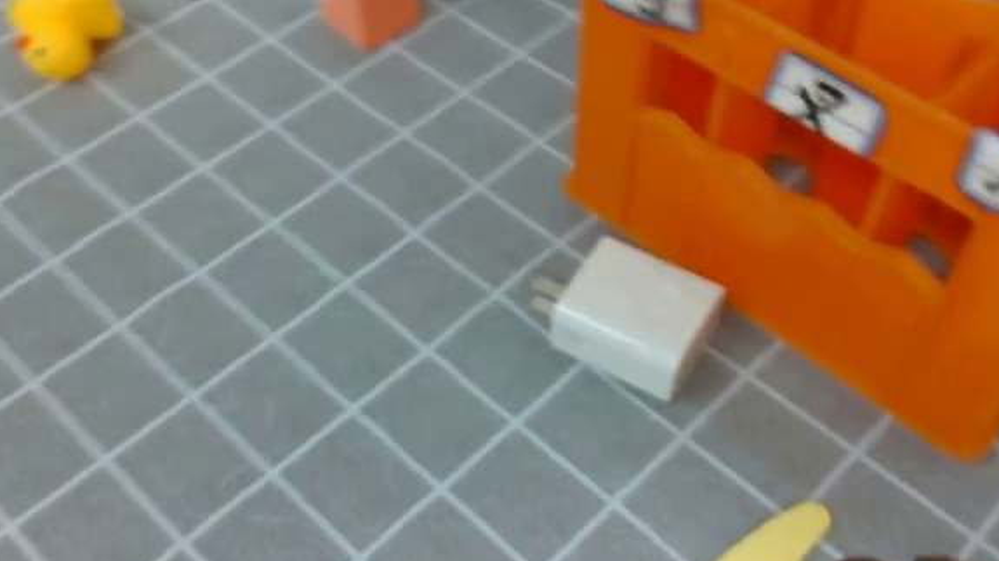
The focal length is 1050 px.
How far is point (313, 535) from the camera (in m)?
0.367
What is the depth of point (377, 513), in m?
0.372
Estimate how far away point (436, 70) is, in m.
0.505
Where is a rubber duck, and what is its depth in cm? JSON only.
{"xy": [59, 11], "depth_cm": 50.1}
